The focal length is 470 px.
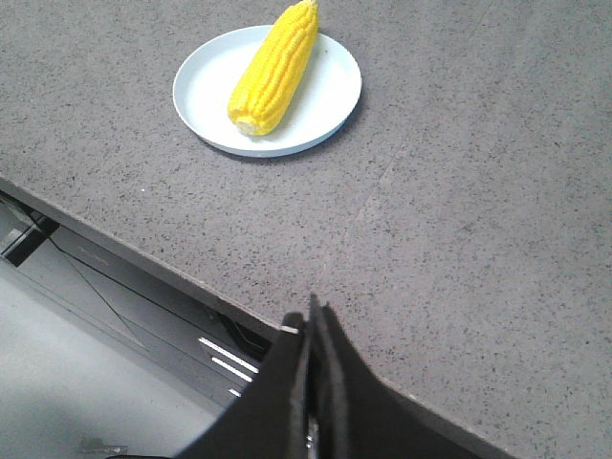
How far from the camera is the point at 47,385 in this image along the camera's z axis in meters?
1.137

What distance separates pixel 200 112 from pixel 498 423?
36.2cm

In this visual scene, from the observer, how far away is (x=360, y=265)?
0.367 metres

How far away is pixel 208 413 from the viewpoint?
108.5 centimetres

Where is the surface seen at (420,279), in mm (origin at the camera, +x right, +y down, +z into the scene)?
(89, 47, 359)

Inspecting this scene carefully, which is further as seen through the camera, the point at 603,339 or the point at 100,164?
the point at 100,164

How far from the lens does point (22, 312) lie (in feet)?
4.070

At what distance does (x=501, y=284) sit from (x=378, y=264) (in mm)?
92

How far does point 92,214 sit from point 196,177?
9.2cm

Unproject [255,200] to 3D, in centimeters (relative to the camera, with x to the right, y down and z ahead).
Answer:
(-4.1, -1.6, 40.6)

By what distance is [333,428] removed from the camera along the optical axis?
6.9 cm

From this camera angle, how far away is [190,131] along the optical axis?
457 mm

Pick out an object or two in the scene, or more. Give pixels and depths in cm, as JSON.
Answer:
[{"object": "plate", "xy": [330, 100], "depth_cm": 46.9}]

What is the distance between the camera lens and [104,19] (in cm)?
56.6

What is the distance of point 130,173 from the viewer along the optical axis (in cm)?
42.7

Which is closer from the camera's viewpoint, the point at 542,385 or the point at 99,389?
the point at 542,385

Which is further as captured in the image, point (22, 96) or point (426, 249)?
point (22, 96)

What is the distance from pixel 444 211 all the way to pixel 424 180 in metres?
0.036
